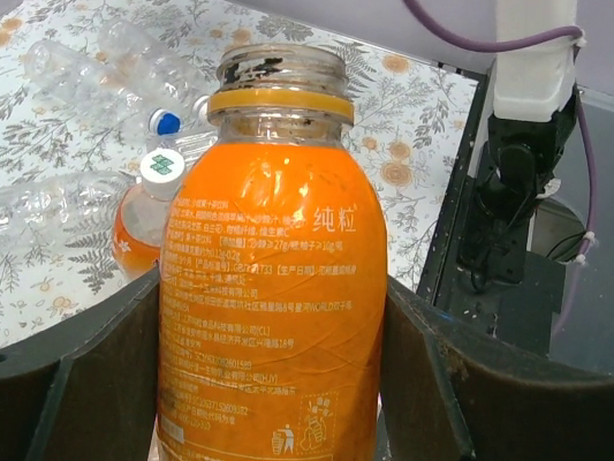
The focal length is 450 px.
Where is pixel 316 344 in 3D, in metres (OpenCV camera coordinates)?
(0.002, 0.021, 0.086)

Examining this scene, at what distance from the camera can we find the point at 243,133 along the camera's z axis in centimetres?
11.2

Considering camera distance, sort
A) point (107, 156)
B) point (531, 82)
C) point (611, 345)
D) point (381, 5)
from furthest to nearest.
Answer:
1. point (381, 5)
2. point (107, 156)
3. point (611, 345)
4. point (531, 82)

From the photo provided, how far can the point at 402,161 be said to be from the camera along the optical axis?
58.4 cm

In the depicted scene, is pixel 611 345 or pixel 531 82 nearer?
pixel 531 82

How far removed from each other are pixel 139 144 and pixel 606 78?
0.677 meters

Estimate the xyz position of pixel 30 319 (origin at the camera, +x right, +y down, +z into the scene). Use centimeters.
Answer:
(-26.9, 8.7, 42.0)

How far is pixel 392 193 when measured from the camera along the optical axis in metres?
0.554

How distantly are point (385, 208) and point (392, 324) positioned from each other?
0.436m

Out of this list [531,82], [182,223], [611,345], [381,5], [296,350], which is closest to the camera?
[296,350]

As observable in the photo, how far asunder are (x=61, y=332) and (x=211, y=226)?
3.8 cm

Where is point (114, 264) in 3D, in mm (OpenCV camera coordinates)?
(-202, 36, 461)

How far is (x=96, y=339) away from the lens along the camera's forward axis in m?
0.080

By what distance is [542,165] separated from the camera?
1.519 feet

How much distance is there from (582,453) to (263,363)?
7.2 cm

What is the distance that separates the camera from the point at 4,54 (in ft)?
2.003

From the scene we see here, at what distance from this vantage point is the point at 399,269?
0.499m

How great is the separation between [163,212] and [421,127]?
1.400 feet

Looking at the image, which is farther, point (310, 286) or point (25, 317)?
point (25, 317)

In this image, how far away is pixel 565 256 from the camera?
1.761ft

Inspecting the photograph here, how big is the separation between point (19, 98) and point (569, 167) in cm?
73.6

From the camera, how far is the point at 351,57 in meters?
0.687
